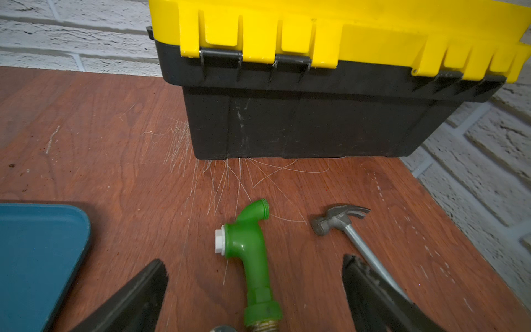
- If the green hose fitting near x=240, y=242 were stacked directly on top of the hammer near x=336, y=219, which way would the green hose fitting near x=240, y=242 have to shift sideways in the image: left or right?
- right
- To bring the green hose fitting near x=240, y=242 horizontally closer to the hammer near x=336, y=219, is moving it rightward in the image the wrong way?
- no
